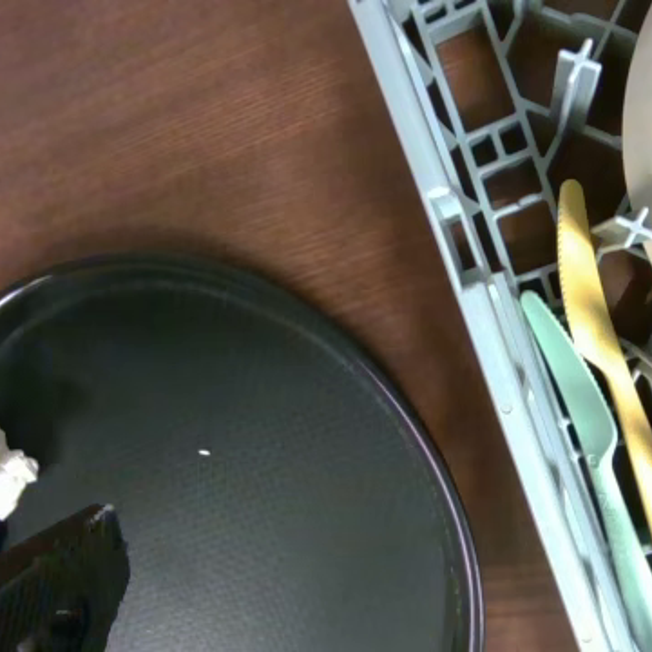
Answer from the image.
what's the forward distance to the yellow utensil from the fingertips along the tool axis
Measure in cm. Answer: 15.8 centimeters
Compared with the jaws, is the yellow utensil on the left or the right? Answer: right
